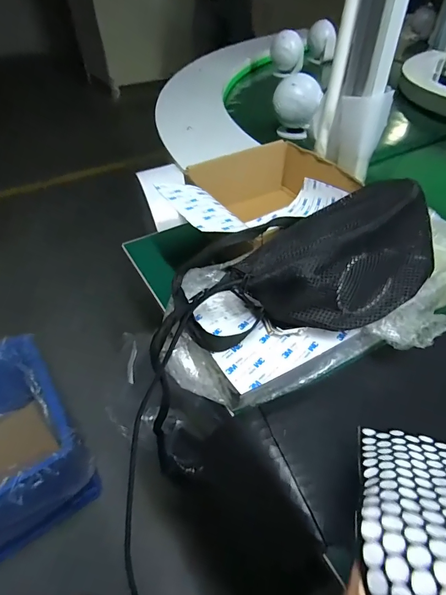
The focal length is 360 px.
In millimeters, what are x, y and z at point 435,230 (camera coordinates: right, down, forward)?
(268, -85, 450)

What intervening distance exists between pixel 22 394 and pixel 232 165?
103.3 centimetres

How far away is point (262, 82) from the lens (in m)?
1.34

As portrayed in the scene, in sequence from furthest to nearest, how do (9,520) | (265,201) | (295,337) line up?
(9,520), (265,201), (295,337)

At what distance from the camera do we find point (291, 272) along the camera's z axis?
1.095 ft

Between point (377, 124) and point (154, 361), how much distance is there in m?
0.45

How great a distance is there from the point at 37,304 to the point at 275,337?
6.351ft

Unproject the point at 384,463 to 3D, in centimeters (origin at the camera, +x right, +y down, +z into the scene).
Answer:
(10.3, 10.6, 22.9)

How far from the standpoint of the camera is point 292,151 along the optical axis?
612 millimetres

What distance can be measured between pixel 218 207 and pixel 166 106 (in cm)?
63.8

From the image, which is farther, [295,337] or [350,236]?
[295,337]

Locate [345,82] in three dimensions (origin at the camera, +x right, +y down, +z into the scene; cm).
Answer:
(17.4, -30.4, 50.7)

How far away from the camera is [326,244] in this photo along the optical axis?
0.33 m

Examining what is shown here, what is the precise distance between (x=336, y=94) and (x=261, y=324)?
0.38 metres

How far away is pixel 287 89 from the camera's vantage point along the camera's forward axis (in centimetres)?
78.3

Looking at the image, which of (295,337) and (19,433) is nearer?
(295,337)

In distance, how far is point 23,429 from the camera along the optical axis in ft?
3.85

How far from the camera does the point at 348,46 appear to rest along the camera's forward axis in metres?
0.48

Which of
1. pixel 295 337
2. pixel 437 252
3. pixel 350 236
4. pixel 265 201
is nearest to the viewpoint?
pixel 350 236

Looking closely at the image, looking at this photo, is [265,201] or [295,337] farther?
[265,201]

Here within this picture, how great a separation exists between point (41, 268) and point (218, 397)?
1.95m

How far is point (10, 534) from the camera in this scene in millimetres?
830

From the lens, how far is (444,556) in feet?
0.51
